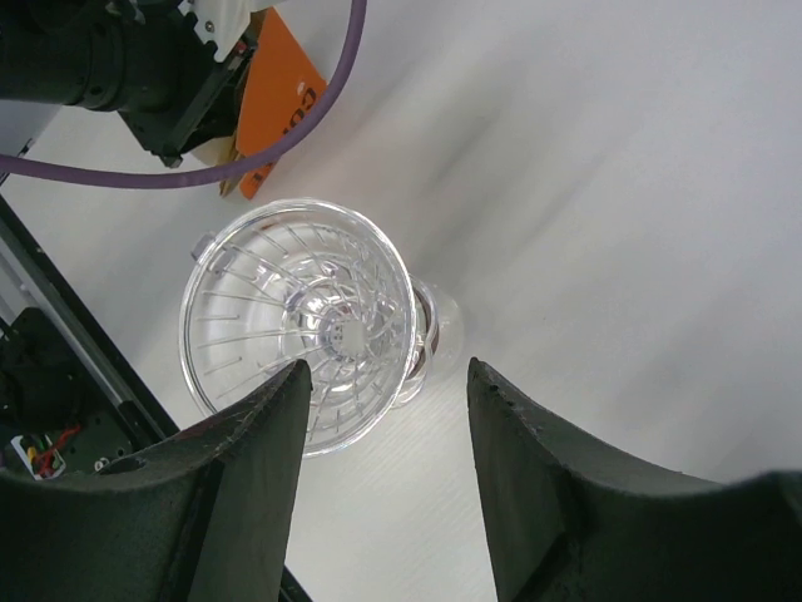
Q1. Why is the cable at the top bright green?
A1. It's purple, not bright green.

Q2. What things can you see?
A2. A clear ribbed cone-shaped item, two dark gripper fingers, a purple cable, an orange item with dark lettering, dark equipment and a pale surface.

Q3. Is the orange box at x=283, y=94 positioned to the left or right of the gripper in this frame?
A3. Left.

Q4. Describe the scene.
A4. A wrist or gripper camera looks down at a pale surface, with two dark gripper fingers at the bottom of the view. A clear, ribbed, cone-shaped plastic item sits on the surface near the fingers. Dark equipment, a purple cable and something orange with dark lettering are at the upper left.

